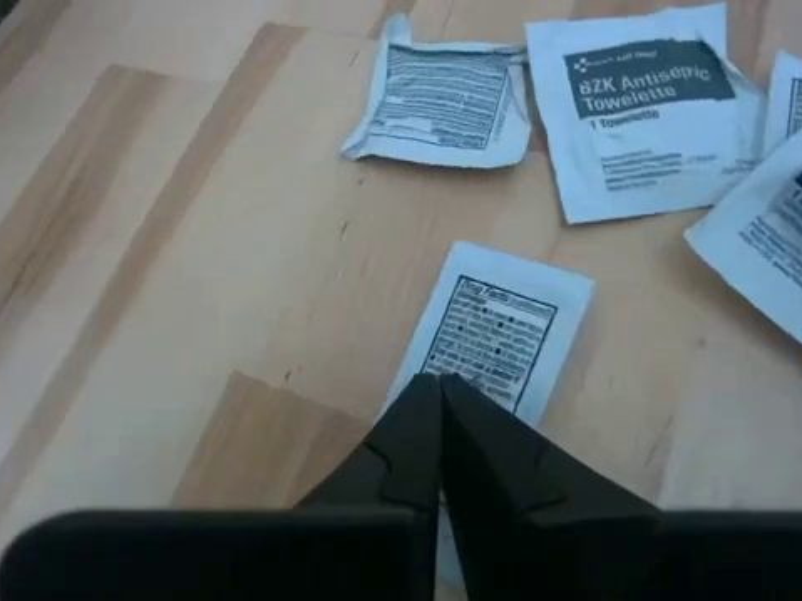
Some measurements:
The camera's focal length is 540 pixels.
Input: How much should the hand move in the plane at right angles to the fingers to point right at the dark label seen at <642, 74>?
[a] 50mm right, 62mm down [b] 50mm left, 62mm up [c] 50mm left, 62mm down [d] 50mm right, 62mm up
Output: [d] 50mm right, 62mm up
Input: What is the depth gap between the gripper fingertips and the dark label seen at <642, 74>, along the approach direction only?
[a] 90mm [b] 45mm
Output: [b] 45mm
